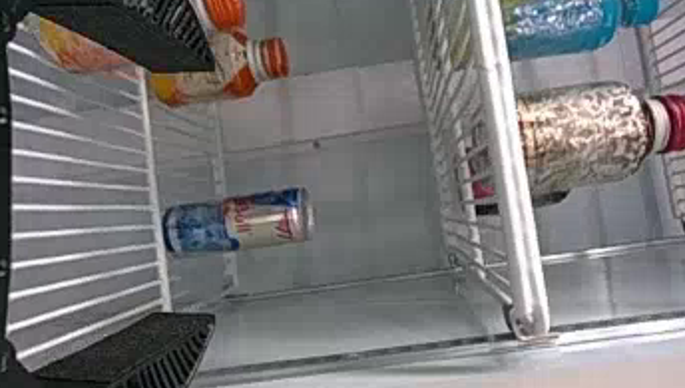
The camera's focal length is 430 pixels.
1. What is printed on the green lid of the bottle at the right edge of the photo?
The lid of that bottle is dark red rather than green, and no print can be made out on it.
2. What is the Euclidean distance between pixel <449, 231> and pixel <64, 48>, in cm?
39.8
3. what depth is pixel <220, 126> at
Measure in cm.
57.6
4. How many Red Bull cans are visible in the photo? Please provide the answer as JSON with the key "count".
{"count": 1}
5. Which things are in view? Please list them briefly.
Drink can, several bottles, white wire racks, black gripper fingers
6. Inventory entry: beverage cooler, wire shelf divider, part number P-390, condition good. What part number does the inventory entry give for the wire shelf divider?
The inventory entry gives the part number P-390.
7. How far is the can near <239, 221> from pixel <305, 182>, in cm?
17.4
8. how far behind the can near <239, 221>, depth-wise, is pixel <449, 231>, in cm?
10.6
